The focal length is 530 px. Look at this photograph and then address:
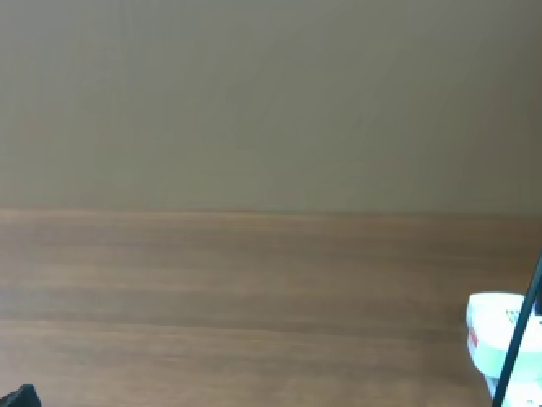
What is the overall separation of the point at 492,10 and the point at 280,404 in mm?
440

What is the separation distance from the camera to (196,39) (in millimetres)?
579

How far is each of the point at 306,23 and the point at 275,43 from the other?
3.8 centimetres

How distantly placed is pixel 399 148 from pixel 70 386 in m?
0.417

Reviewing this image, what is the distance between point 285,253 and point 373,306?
126 mm

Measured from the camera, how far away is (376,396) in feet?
1.154

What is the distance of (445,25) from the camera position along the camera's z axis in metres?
0.546

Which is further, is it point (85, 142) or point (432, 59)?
point (85, 142)

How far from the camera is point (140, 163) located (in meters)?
0.643

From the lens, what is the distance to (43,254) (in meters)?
0.562

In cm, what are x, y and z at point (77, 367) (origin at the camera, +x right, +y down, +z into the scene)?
(-14.3, 12.2, 39.4)

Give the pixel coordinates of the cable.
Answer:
[500,391]

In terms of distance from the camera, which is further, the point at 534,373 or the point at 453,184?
the point at 453,184

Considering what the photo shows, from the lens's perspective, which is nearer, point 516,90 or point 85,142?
point 516,90

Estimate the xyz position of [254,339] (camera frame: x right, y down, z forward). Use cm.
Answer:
(-1.2, 10.8, 41.7)

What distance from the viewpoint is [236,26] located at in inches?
22.40

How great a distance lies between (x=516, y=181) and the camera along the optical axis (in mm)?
605

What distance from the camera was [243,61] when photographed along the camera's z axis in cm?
58.2
